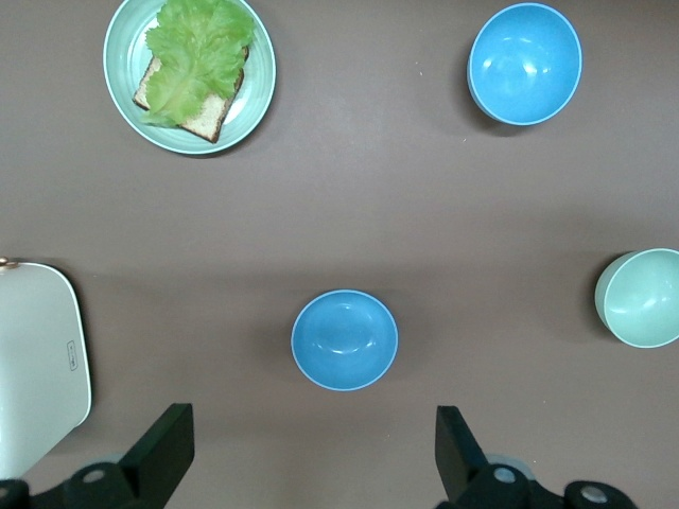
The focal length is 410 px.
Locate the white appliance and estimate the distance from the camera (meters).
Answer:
(44, 366), 0.460 meters

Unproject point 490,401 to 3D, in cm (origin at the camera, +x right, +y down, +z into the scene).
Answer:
(21.6, 20.8, 59.7)

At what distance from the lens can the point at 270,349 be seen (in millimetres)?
568

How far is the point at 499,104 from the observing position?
1.685 ft

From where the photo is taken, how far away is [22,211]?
0.52 meters

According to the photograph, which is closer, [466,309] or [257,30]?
[257,30]

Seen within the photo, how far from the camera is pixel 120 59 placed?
483mm

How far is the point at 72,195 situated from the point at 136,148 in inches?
4.04

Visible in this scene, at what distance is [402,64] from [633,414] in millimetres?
608

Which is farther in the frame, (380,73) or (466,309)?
(466,309)

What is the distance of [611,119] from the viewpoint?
53.5 centimetres

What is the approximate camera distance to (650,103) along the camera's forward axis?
0.53m

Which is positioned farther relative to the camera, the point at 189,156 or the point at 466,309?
the point at 466,309

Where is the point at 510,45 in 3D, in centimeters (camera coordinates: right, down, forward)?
(20.7, -26.4, 50.3)

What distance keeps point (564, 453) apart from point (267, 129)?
0.64 m

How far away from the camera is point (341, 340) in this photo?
0.56m

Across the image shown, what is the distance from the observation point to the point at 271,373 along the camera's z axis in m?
0.57

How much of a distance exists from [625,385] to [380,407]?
367mm
